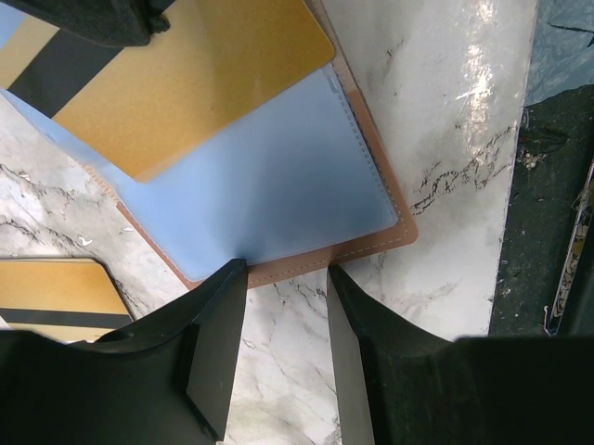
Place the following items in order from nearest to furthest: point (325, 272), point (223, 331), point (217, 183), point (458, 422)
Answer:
point (458, 422), point (223, 331), point (217, 183), point (325, 272)

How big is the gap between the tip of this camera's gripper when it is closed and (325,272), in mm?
17

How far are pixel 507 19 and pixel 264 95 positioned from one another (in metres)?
0.067

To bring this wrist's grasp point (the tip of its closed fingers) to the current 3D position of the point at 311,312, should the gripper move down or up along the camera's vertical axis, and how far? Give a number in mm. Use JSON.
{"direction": "down", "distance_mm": 21}

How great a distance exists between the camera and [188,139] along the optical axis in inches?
4.61

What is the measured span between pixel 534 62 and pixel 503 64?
2.1 cm

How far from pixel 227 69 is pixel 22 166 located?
10.3 centimetres

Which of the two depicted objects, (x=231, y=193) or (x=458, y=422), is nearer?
(x=458, y=422)

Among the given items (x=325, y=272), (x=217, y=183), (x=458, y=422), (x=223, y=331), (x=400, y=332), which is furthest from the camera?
(x=325, y=272)

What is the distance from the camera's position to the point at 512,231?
14.8cm

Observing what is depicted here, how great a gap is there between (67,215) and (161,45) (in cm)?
9.8

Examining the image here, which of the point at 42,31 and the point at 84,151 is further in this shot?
the point at 84,151

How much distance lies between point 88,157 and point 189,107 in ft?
0.166

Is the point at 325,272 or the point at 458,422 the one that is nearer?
the point at 458,422

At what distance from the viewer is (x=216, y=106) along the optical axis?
108mm

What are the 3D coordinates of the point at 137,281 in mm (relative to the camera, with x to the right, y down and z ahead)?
(-78, 26, 174)

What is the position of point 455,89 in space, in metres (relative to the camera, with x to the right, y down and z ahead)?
(0.045, -0.039, 0.103)

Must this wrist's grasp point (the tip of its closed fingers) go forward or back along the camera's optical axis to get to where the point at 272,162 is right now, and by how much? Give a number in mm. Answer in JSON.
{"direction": "back", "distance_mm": 28}

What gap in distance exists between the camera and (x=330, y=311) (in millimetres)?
133

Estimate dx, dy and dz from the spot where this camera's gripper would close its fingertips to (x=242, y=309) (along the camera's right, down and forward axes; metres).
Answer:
(-0.015, 0.012, -0.012)

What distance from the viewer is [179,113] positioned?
0.110 m

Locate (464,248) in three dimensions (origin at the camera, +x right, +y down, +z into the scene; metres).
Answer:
(0.061, 0.008, 0.135)

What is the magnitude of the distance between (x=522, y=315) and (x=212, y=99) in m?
0.169

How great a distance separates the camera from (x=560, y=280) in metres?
0.160

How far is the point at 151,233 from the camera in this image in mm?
151

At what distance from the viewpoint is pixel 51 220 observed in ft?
0.522

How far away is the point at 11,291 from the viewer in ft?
0.629
